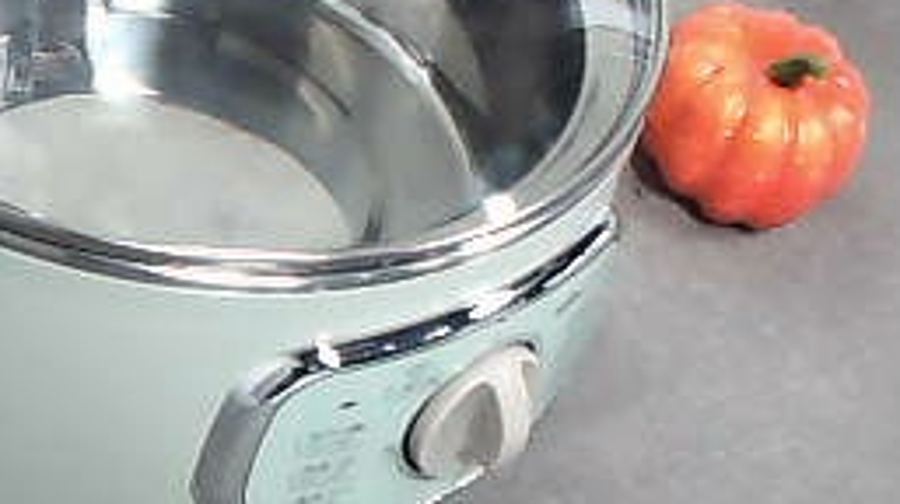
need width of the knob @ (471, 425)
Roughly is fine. ~3 cm
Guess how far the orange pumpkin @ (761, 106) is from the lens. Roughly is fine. ~55 cm
